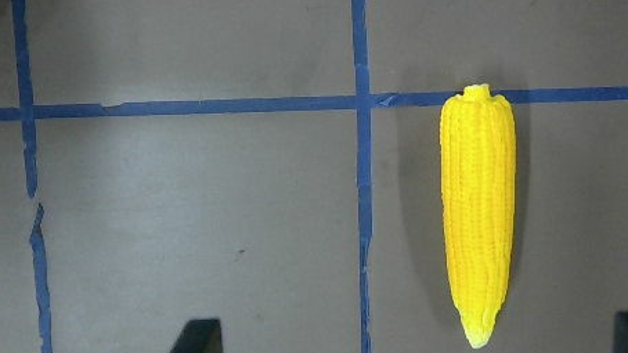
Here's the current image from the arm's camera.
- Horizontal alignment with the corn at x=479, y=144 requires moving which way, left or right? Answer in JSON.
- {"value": "right"}
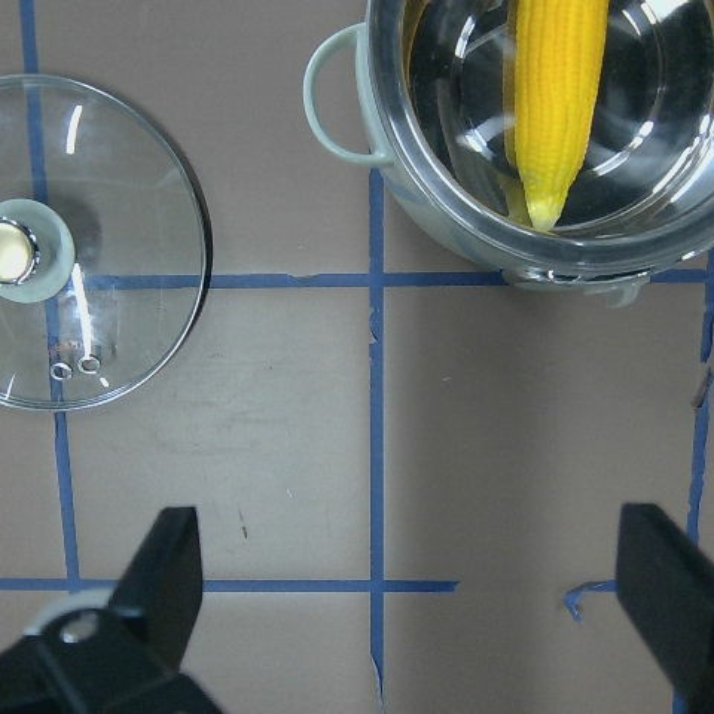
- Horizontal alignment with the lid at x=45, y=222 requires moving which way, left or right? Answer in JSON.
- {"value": "left"}
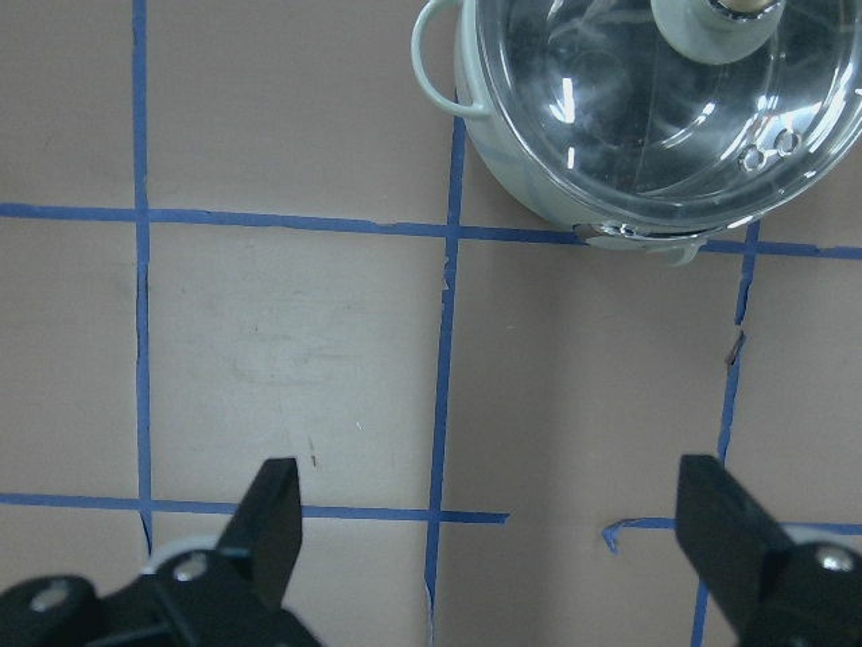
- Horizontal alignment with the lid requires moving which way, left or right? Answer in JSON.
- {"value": "right"}
